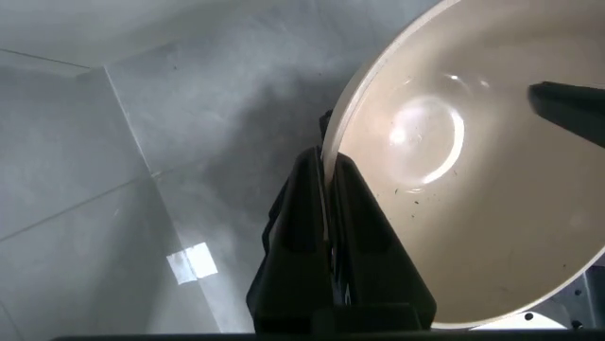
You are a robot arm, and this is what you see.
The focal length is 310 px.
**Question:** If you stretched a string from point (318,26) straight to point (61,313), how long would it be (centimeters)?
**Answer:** roughly 63.3 centimeters

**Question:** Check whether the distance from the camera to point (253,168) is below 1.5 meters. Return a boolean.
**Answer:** True

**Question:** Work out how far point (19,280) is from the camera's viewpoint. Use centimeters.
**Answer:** Roughly 35.0 centimeters from the viewpoint.

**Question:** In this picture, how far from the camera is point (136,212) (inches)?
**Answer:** Its depth is about 23.8 inches.

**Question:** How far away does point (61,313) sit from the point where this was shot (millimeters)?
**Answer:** Approximately 391 millimeters.

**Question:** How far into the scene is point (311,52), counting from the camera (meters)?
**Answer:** It's about 0.647 meters away.

